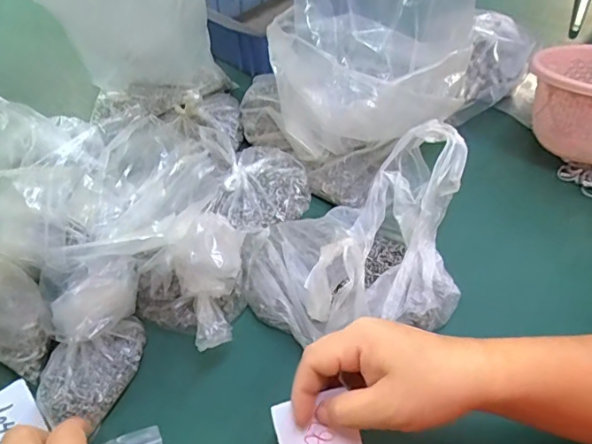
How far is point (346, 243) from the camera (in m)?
0.370
